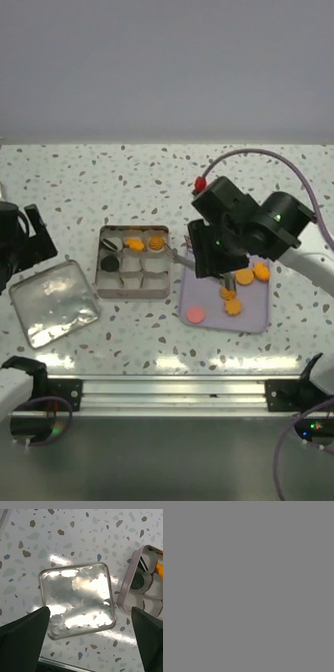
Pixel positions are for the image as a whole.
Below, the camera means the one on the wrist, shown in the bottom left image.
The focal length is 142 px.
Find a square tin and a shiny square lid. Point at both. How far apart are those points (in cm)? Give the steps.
Square tin: pixel (124, 590), depth ≈ 37.5 cm
Shiny square lid: pixel (77, 599), depth ≈ 38.3 cm
Offset in the image plane ≈ 12.7 cm
Depth offset = 38.3 - 37.5 = 0.8 cm
Total distance = √(offset in the image plane² + depth offset²) = √(12.7² + 0.8²) = 12.7 cm
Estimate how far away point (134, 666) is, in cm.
40.7
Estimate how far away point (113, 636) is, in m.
0.399
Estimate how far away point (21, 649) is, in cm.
9.1
